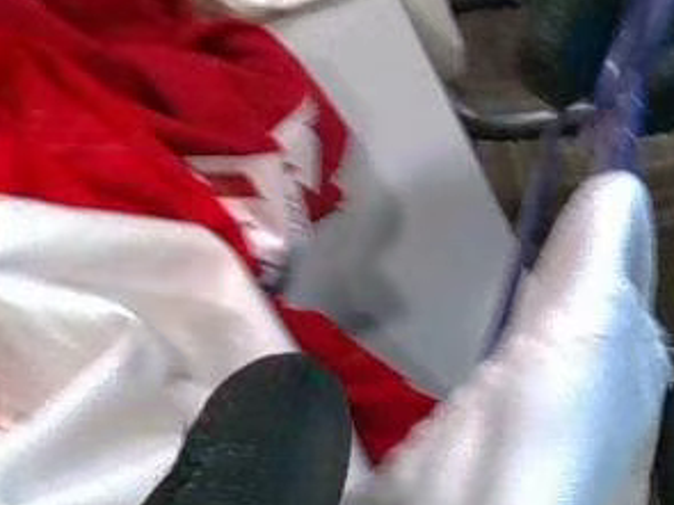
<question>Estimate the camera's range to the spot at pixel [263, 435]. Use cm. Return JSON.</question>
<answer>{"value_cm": 7.8}</answer>
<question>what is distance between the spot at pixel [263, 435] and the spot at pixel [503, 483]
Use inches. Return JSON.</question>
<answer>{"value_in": 1.0}</answer>
